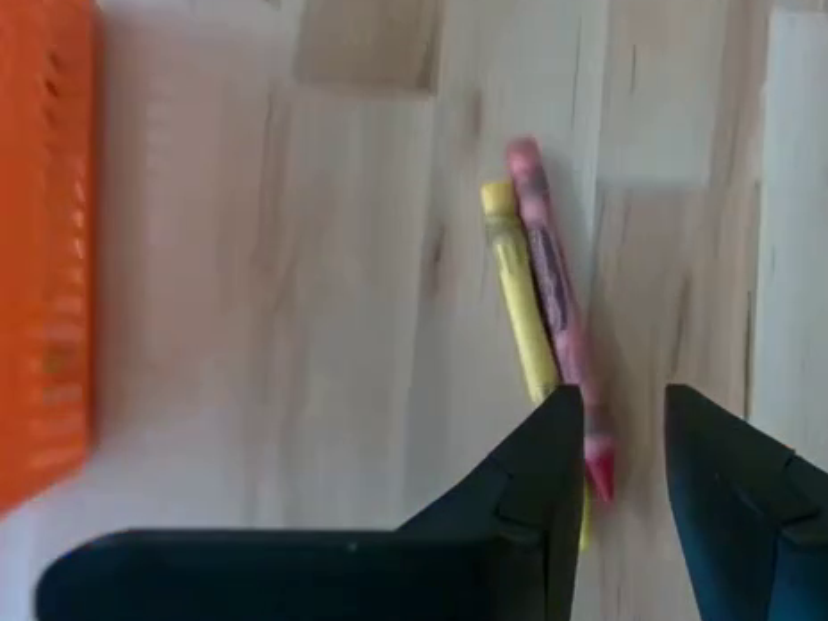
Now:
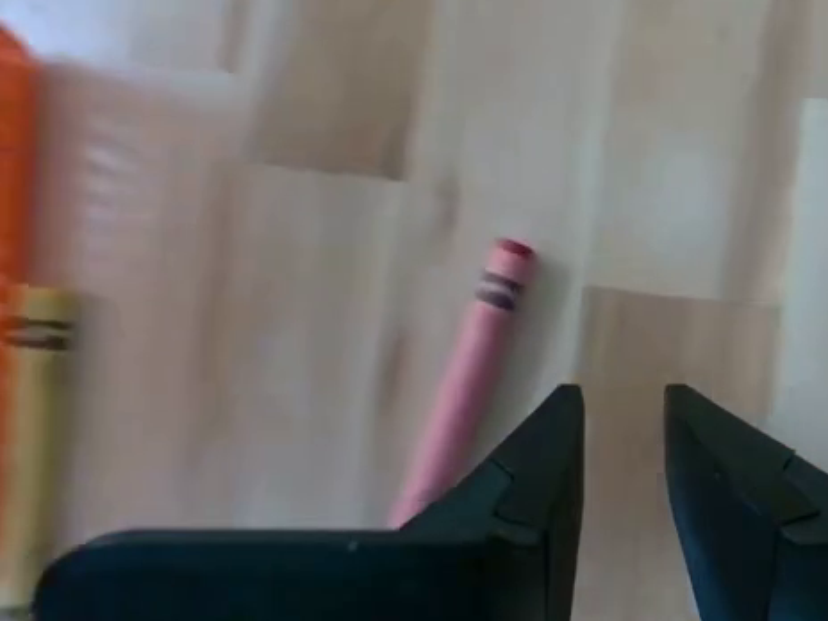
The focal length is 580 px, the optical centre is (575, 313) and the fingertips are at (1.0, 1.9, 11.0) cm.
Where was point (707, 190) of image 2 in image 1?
[694, 89]
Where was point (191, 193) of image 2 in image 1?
[245, 116]
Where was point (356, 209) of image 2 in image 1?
[393, 121]
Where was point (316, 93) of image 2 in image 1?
[353, 21]
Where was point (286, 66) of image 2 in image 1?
out of view
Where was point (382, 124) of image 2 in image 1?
[417, 39]
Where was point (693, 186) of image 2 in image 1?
[682, 87]
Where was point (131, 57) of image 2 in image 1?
out of view
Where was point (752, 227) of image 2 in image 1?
[733, 119]
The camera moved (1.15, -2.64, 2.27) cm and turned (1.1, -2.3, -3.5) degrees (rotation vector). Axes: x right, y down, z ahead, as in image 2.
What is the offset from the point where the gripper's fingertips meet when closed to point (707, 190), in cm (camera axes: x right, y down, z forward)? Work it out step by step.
Same point in image 1: (694, 89)
Lens distortion: small
Without the rotation = (694, 89) rotated by (-1.1, 2.3, 3.5) degrees = (731, 108)
Parallax in y = 108 - 190 = -82 px
Pixels from centre = 108 - 313 = -205 px
Depth = (focal length × move down - pixels from centre × move ahead) / parallax = (580 × (-2.64) - (-205) × 2.27) / (-82) = (-1531.2 - (-465.35)) / (-82) = -1065.85 / (-82) = 13.0 cm
Right of the camera = (x - centre x) × depth / focal length = (707 - 575) × 13.0 / 580 = 3.0 cm
Down from the camera = (y - centre y) × depth / focal length = (190 - 313) × 13.0 / 580 = -2.8 cm
From the fingertips = (right, down, depth) - fingertips = (3.0, -2.8, 13.0) - (1.0, 1.9, 11.0) = (2.0, -4.7, 2.0) cm
Is that point where the fingertips would close? no
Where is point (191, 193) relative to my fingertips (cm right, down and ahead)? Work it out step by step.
Same point in image 1: (245, 116)
Lens distortion: small
Without the rotation = (245, 116) rotated by (-1.1, 2.3, 3.5) degrees = (289, 114)
Parallax in x = 289 - 191 = 98 px
Pixels from centre = 289 - 575 = -286 px
Depth = (focal length × move right - pixels from centre × move ahead) / parallax = (580 × 1.15 - (-286) × 2.27) / 98 = (667 - (-649.22)) / 98 = 1316.22 / 98 = 13.4 cm
Right of the camera = (x - centre x) × depth / focal length = (191 - 575) × 13.4 / 580 = -8.9 cm
Down from the camera = (y - centre y) × depth / focal length = (193 - 313) × 13.4 / 580 = -2.8 cm
From the fingertips = (right, down, depth) - fingertips = (-8.9, -2.8, 13.4) - (1.0, 1.9, 11.0) = (-9.9, -4.7, 2.4) cm
Is that point where the fingertips would close? no
